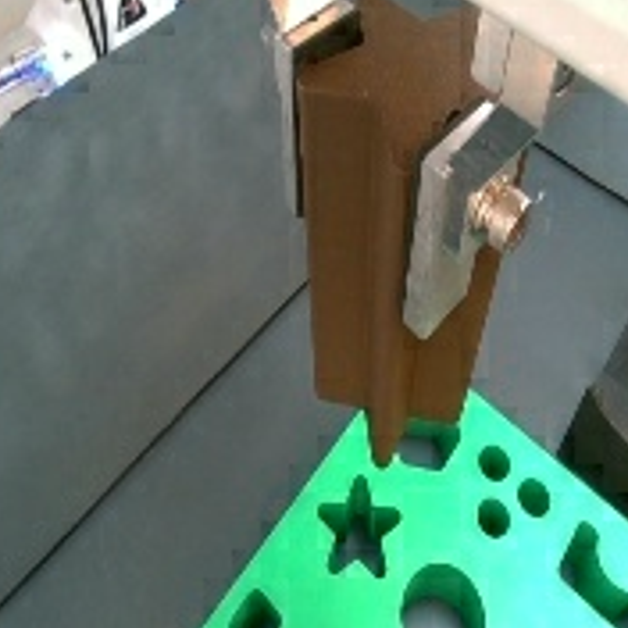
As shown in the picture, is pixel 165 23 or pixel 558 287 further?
pixel 558 287

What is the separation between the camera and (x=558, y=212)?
571 mm

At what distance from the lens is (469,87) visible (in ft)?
0.44

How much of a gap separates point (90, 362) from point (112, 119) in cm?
13.7

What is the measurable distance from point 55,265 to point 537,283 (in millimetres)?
415

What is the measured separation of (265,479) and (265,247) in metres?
0.16

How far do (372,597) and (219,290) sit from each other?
0.781 ft

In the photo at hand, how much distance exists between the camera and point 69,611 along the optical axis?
1.309 ft

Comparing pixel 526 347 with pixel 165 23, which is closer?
pixel 165 23

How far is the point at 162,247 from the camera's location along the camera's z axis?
45.5cm

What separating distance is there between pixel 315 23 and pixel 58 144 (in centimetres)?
32.7

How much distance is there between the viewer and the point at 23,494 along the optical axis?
402mm

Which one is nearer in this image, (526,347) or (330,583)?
(330,583)

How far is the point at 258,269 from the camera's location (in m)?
0.51

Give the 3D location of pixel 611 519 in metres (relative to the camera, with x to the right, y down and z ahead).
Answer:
(0.200, 0.103, 0.360)

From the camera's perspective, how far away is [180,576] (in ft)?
1.34

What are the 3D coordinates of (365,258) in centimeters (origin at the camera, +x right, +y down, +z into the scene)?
(1.4, -1.1, 15.3)

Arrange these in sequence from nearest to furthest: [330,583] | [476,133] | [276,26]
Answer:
1. [476,133]
2. [276,26]
3. [330,583]

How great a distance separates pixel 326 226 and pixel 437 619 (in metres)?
0.30

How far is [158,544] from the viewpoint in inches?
16.55

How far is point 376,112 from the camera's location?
0.429 ft

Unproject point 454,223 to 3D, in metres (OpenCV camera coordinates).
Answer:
(0.029, -0.014, 0.116)

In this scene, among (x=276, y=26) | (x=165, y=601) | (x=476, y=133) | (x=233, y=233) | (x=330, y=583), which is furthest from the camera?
(x=233, y=233)
